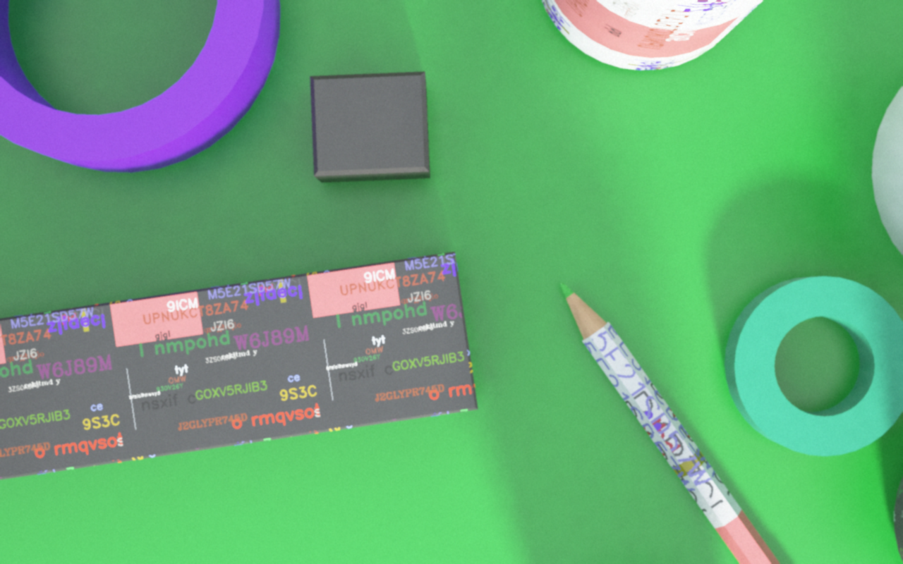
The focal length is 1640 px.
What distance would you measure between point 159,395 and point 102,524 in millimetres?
64

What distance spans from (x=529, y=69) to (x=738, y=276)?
0.097 meters

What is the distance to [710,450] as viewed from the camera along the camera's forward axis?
540mm

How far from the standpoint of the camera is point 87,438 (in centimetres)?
50.1

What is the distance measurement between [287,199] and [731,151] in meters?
0.147

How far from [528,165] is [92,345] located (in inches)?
5.99

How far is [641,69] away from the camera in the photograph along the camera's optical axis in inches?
20.98

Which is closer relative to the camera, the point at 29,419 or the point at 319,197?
the point at 29,419

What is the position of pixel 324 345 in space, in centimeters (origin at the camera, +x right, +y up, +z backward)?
(-3.9, -2.0, -50.1)

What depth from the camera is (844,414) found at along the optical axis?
521 millimetres

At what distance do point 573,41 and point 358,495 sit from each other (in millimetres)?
164

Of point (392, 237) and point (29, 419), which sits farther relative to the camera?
point (392, 237)

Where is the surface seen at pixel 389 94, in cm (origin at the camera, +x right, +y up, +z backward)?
(-1.9, 5.8, -50.6)

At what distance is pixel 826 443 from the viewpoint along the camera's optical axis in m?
0.521

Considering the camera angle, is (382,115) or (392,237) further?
(392,237)

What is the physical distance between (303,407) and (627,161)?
0.135m

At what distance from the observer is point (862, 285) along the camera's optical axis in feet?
1.709

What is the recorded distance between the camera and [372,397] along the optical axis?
0.501m

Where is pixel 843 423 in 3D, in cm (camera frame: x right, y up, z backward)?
(12.5, -4.5, -52.1)

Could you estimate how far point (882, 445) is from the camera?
540mm

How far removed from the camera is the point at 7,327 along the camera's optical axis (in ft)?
1.643
